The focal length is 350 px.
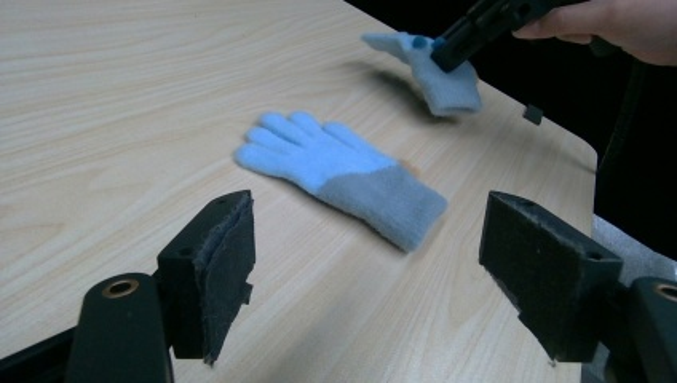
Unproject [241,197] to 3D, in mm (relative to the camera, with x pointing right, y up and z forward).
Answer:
(-25, -1, 91)

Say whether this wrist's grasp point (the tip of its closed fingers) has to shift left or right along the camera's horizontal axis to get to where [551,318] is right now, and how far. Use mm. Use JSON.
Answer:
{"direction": "right", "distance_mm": 37}

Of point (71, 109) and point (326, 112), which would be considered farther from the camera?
point (326, 112)

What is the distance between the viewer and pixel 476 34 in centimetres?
28.1

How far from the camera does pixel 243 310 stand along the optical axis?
15.2 centimetres

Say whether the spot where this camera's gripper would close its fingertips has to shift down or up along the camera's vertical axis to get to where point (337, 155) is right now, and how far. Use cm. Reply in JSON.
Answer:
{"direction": "up", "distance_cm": 3.1}

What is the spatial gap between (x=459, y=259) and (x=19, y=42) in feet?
1.039

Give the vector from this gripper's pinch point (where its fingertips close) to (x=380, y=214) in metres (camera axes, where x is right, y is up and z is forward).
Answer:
(0.014, -0.006, 0.084)

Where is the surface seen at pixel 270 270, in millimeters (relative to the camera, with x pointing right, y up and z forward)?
(-33, -39, 170)

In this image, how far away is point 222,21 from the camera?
1.109 ft

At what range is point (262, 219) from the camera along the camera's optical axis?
0.189 metres

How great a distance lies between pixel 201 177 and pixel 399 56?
21.6 centimetres

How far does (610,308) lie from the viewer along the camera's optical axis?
0.220 feet

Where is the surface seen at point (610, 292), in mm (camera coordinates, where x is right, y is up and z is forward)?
(54, -20, 68)

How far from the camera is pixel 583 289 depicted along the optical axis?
0.068m

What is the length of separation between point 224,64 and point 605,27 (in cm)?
29.2

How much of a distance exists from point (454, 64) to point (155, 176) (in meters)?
0.251

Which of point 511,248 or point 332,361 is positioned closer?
point 511,248

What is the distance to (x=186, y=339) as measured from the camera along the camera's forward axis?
69 mm

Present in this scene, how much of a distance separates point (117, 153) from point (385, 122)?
20.2cm

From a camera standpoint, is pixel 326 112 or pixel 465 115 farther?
pixel 465 115

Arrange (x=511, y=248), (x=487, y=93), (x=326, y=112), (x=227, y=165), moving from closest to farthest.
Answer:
(x=511, y=248) → (x=227, y=165) → (x=326, y=112) → (x=487, y=93)

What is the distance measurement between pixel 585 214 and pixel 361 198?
0.224 m

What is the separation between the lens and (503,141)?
34.8 cm

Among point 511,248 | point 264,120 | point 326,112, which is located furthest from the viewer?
point 326,112

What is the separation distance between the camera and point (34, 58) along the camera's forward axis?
22.0 cm

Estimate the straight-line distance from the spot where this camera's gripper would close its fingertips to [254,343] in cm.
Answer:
7.8
